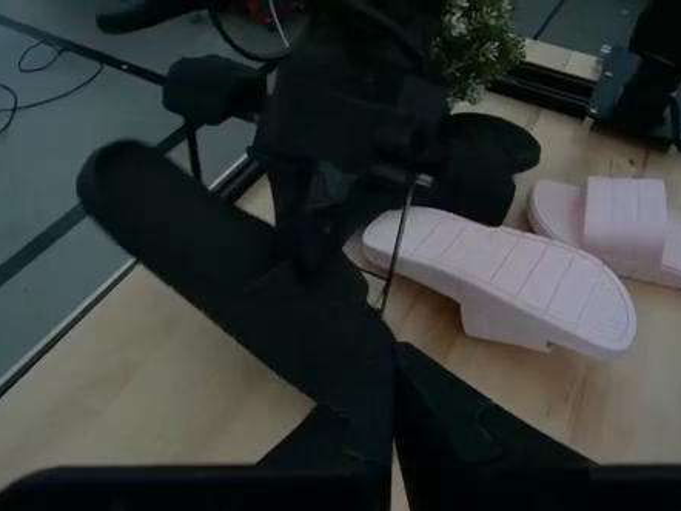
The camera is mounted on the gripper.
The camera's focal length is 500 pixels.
Prompt: Longest side of the pink slide seen at x=535, y=290 — how long in meters?
Response: 0.197 m.

Prompt: From where this photo was taken, how far away is the pink slide seen at x=535, y=290 in meters?
Response: 0.405 m.

